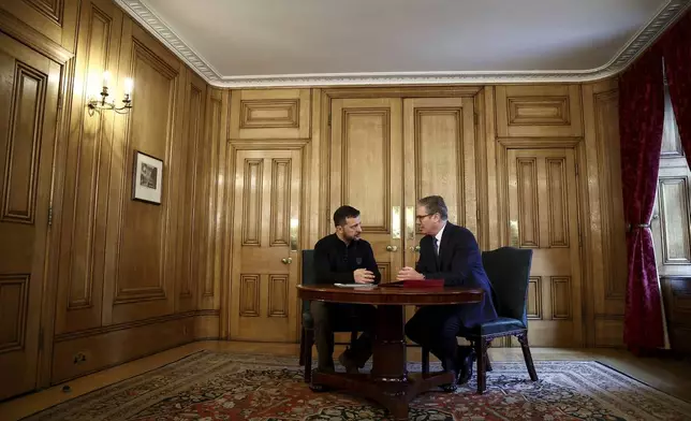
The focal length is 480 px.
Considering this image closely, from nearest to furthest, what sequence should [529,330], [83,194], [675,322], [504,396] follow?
1. [504,396]
2. [83,194]
3. [675,322]
4. [529,330]

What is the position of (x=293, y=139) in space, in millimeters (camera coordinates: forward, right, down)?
(5324, -577, -792)

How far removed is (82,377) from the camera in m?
3.28

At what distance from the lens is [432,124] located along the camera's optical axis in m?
5.25

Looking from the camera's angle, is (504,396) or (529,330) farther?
(529,330)

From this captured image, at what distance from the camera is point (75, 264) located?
10.9 feet

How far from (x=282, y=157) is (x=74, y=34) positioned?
2.42 metres

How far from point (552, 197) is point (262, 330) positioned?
11.1 feet

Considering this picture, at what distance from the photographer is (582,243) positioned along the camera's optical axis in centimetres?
496

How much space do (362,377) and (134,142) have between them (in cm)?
269

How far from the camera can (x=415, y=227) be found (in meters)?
5.09

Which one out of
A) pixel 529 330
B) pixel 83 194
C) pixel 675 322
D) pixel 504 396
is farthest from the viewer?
pixel 529 330

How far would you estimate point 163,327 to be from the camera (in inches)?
172

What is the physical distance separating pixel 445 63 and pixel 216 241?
3089 mm

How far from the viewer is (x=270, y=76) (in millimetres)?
5324

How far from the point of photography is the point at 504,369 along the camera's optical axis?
11.8 feet

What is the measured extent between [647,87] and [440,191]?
2.12 metres

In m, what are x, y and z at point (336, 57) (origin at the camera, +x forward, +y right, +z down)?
(4.84, -0.09, -1.54)

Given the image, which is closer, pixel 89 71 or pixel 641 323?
pixel 89 71

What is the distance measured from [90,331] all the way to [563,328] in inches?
169

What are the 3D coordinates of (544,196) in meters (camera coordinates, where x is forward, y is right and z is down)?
(5.06, 2.10, -0.15)

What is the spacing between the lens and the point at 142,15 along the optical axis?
13.1ft

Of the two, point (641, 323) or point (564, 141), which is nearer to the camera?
point (641, 323)
